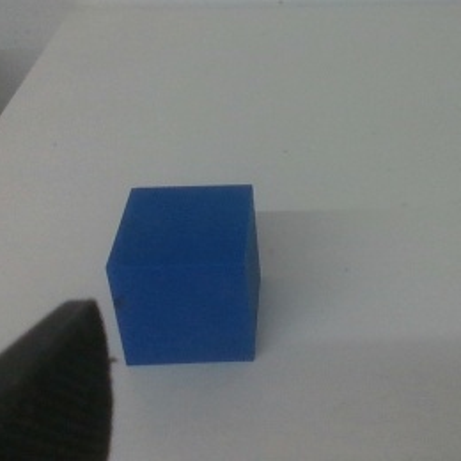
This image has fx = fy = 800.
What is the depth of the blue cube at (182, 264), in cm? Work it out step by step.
Actual size: about 7.1 cm
Edge pixels: (180, 186), (186, 363)
Size in the image = sqrt((186 - 180)^2 + (363 - 186)^2) = 177 px
Depth = focal length * actual size / size in the image = 800 * 7.1 / 177 = 32.1 cm
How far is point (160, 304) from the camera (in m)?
0.306
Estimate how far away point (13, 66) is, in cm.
66.7
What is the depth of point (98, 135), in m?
0.475
